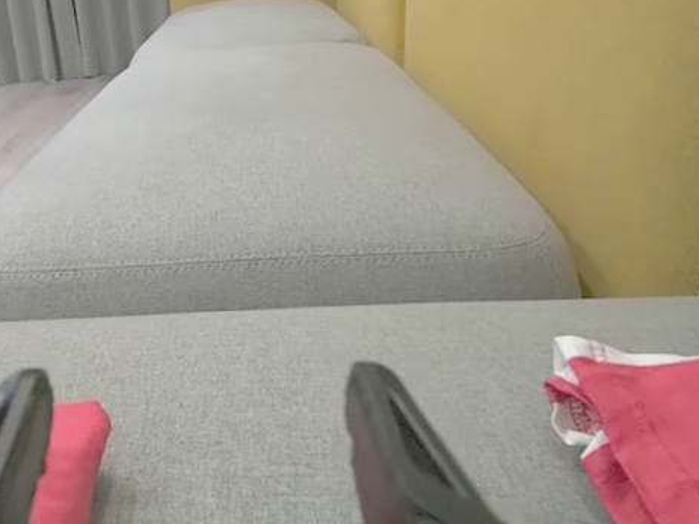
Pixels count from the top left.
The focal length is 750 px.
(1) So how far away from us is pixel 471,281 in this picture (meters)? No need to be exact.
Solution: 0.62 meters
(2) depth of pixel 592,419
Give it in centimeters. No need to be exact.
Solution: 29 centimeters
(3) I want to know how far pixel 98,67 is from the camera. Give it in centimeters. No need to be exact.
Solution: 351 centimeters
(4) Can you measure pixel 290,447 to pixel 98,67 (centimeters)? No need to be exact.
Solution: 358 centimeters
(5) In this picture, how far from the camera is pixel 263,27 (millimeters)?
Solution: 1859 millimeters
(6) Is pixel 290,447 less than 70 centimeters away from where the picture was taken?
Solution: yep
